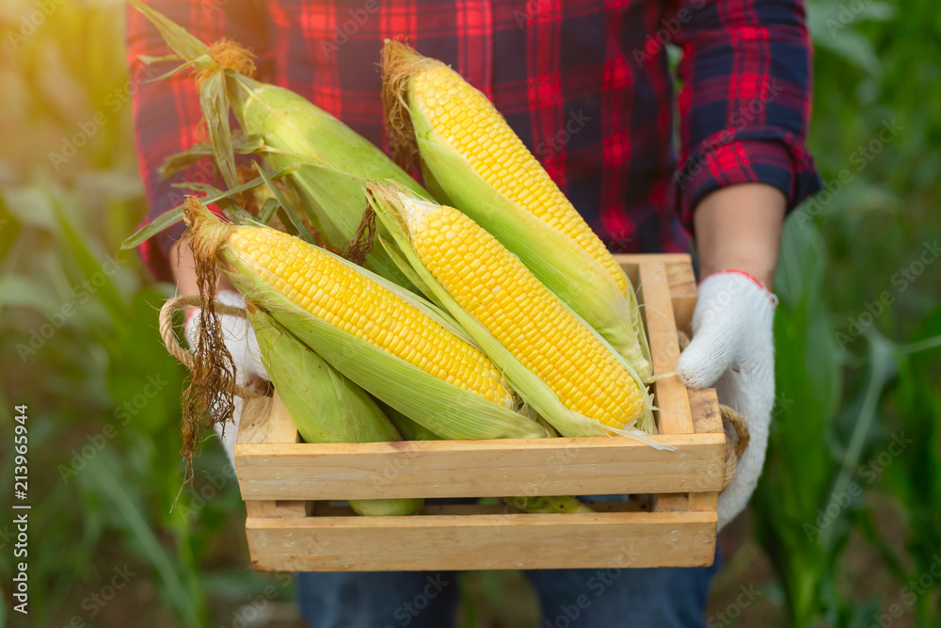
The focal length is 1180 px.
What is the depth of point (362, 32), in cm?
87.5
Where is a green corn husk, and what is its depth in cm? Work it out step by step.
Location: (361, 354)
Edges: (189, 233), (545, 436)
Apparent size = sqrt((545 - 189)^2 + (436 - 233)^2) = 410 px
Actual size: about 24.8 cm
Distance from the camera = focal length * actual size / apparent size = 1180 * 24.8 / 410 = 71.4 cm
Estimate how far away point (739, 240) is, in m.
0.865
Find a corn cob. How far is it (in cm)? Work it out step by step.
Location: (366, 328)
Edges: (185, 212), (544, 435)
Apparent size = sqrt((544 - 185)^2 + (435 - 212)^2) = 423 px
Actual size: about 25.6 cm
Distance from the camera = focal length * actual size / apparent size = 1180 * 25.6 / 423 = 71.4 cm
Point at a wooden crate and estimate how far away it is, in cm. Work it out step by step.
Location: (495, 473)
Edges: (247, 522), (725, 442)
Apparent size = sqrt((725 - 247)^2 + (522 - 442)^2) = 485 px
Actual size: about 30.4 cm
Distance from the camera = focal length * actual size / apparent size = 1180 * 30.4 / 485 = 74.0 cm
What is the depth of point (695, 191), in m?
0.912
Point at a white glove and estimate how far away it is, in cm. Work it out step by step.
Location: (735, 367)
Edges: (729, 271), (744, 507)
Apparent size = sqrt((744 - 729)^2 + (507 - 271)^2) = 236 px
Actual size: about 16.3 cm
Distance from the camera = focal length * actual size / apparent size = 1180 * 16.3 / 236 = 81.5 cm
